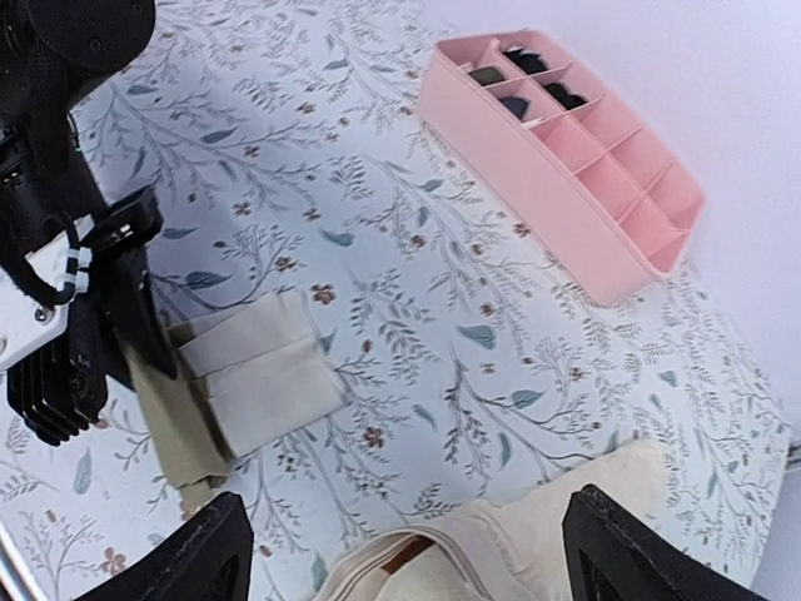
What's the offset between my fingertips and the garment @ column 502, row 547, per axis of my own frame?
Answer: Travel 66 mm to the right, 169 mm down and 89 mm forward.
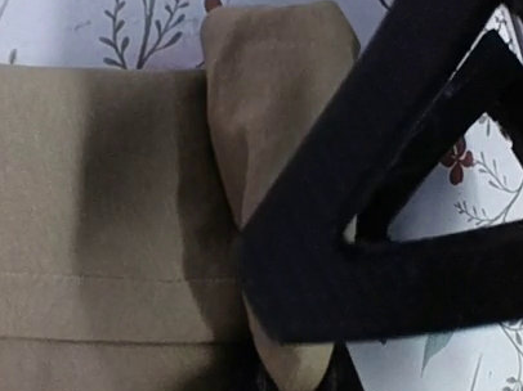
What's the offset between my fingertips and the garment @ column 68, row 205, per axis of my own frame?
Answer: Travel 46 mm to the left, 40 mm up and 3 mm forward.
